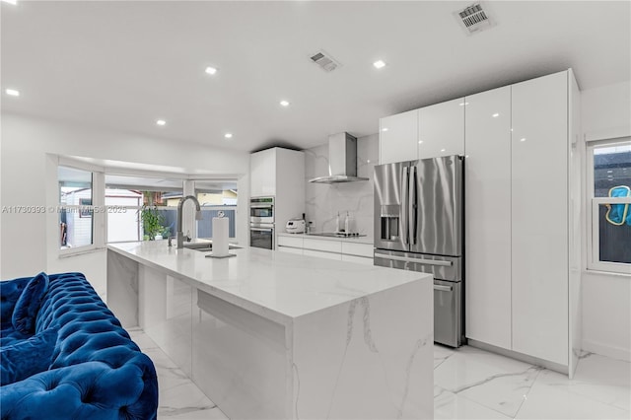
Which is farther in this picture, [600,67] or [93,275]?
[93,275]

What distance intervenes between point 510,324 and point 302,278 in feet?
6.91

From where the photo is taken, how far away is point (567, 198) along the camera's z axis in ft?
7.69

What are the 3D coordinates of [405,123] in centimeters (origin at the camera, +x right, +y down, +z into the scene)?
(93, -89, 329)

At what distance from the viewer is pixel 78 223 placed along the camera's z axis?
422 centimetres

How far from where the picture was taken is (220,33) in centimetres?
217

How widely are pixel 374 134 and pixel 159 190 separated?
358cm

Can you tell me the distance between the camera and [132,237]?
4.96 metres

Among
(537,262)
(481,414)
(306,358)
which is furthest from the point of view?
(537,262)

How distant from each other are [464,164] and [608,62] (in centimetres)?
123

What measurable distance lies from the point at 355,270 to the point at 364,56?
1716 mm

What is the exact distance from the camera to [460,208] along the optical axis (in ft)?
9.38

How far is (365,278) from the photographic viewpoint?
151 centimetres

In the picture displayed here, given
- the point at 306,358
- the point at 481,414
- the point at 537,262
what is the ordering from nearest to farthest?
1. the point at 306,358
2. the point at 481,414
3. the point at 537,262

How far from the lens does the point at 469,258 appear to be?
2865 millimetres

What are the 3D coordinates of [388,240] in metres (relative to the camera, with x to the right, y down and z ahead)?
(0.76, 0.31, 3.28)

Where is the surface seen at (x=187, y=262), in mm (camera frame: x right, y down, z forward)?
(-747, 309, 1862)

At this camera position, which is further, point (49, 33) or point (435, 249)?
point (435, 249)

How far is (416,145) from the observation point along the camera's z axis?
10.5ft

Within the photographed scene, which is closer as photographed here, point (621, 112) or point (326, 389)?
point (326, 389)

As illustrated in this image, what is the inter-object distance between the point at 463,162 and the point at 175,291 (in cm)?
262

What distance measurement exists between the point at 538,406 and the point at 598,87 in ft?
8.82

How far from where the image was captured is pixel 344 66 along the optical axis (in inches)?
104
